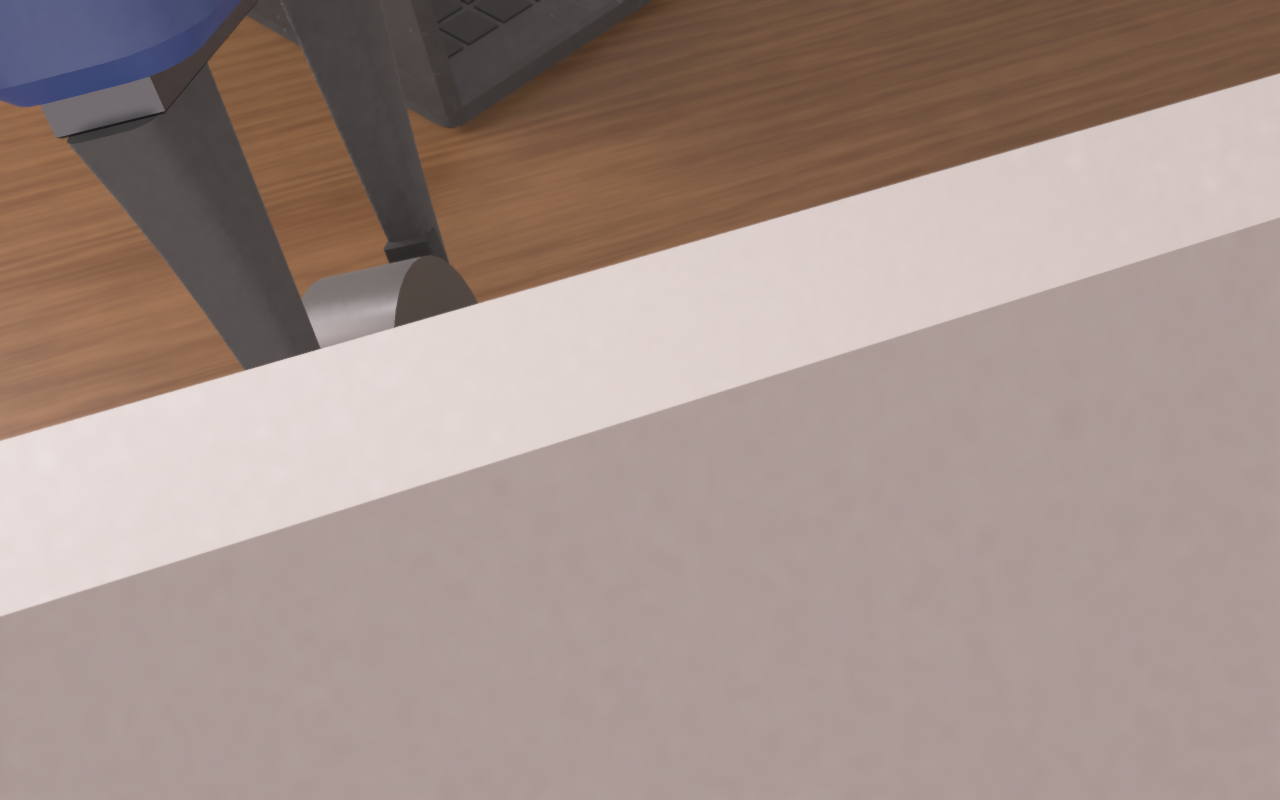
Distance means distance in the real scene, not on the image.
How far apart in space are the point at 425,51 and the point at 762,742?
0.503 metres

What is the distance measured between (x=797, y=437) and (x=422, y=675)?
0.043 metres

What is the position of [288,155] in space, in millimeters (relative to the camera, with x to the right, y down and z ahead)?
(-128, -89, 722)

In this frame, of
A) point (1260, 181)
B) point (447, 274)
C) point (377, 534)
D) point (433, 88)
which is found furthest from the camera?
point (433, 88)

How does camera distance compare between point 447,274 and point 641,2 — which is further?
point 641,2

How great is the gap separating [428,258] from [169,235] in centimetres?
7.1

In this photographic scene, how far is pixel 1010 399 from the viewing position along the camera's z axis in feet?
0.662

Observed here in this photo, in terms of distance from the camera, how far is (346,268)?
679mm

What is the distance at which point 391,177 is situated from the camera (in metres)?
0.354

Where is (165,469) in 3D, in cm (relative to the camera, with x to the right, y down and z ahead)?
(-4.2, 0.6, 17.5)

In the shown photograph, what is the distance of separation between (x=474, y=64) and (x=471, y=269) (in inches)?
4.01

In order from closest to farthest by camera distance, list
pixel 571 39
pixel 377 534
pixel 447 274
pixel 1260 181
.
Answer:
pixel 377 534 < pixel 1260 181 < pixel 447 274 < pixel 571 39

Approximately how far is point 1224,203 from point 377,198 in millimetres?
189

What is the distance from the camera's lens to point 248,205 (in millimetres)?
287

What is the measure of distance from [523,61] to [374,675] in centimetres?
57.6

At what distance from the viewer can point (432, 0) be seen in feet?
2.522

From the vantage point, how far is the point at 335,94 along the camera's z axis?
347 millimetres

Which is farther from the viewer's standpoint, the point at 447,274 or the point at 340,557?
the point at 447,274

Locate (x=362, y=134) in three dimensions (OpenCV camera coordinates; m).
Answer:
(-0.049, -0.047, 0.350)

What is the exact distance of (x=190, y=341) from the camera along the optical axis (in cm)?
65.4

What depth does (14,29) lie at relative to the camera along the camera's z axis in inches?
9.93

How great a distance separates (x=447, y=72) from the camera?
710 mm
